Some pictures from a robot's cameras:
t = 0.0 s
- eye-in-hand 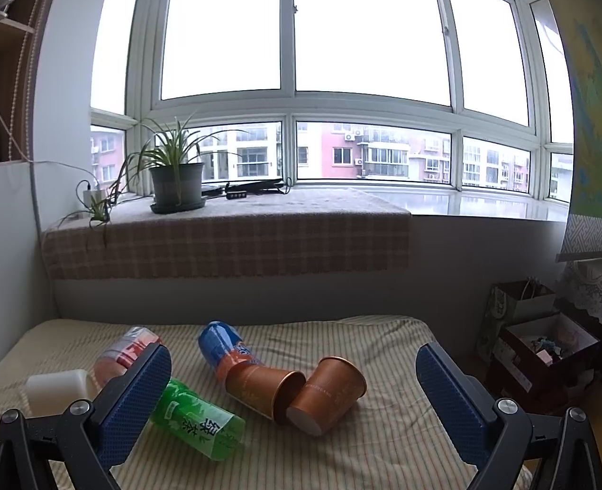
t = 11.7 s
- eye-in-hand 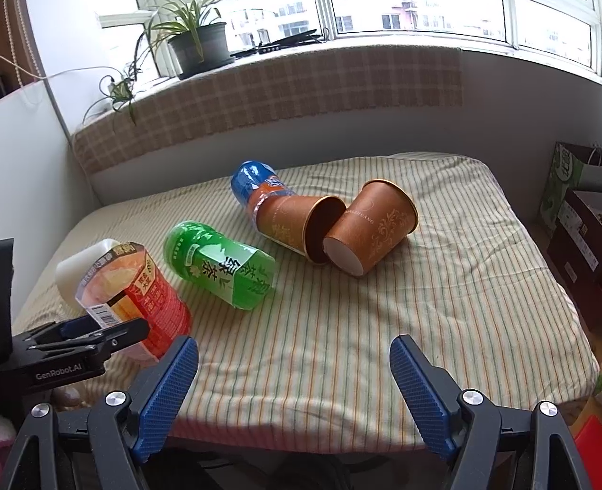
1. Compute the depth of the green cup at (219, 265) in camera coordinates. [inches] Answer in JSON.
{"value_in": 10.1}
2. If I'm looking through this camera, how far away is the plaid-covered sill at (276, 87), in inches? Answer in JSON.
{"value_in": 19.9}
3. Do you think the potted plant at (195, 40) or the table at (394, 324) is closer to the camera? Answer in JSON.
{"value": "table"}
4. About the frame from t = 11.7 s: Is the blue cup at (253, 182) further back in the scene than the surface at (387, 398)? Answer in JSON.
{"value": true}
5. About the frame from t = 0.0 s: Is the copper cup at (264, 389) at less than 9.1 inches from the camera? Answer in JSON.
{"value": false}
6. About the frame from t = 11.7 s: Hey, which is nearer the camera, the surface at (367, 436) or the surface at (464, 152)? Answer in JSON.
{"value": "surface at (367, 436)"}
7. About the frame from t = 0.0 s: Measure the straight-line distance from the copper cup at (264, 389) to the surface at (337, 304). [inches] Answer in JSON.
{"value_in": 14.9}
